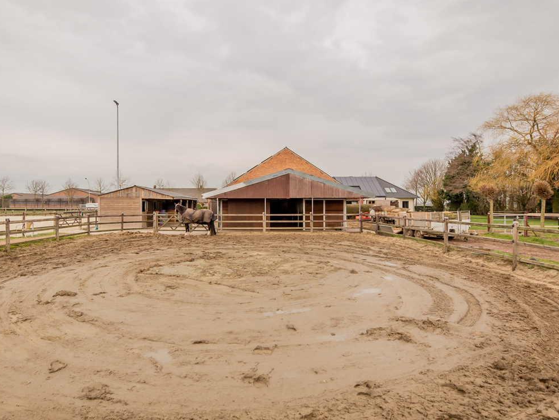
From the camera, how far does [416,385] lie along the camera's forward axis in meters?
3.08

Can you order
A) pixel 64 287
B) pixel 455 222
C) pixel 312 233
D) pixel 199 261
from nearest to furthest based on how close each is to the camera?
pixel 64 287
pixel 199 261
pixel 455 222
pixel 312 233

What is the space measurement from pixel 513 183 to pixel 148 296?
2397 cm

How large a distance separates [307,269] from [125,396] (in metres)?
5.87

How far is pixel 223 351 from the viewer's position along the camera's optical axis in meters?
3.61

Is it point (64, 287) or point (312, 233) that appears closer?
point (64, 287)

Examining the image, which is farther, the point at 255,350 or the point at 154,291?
the point at 154,291

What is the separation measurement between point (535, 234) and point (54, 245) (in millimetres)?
22508

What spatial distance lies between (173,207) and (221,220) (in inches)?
560

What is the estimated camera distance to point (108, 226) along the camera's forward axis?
2246 cm

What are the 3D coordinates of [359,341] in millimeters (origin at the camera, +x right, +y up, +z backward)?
(944, -1602, -4035)

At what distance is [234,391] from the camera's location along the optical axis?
2.83 m

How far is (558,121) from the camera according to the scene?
21.0 metres

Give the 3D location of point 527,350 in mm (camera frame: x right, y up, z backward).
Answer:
(2764, -1598, -3946)

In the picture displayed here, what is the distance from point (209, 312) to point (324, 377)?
2.31m

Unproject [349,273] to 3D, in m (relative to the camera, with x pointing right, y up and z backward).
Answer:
(1.61, -1.52, -7.96)

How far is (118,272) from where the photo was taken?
7.40 metres

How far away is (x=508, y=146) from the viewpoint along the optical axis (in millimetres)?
22490

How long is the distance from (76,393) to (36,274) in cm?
591

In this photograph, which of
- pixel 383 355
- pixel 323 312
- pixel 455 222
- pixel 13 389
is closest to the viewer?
pixel 13 389

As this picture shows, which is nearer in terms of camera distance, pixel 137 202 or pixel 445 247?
pixel 445 247

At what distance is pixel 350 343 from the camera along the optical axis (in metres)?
3.97

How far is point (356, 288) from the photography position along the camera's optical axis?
258 inches
